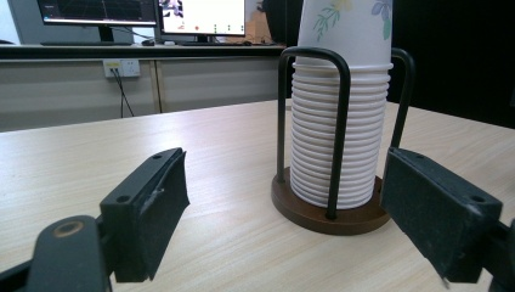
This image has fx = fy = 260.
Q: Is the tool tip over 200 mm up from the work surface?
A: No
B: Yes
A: A
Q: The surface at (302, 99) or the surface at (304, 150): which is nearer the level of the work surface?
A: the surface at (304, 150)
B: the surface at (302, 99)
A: A
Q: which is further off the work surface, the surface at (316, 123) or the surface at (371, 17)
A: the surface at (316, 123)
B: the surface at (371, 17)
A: B
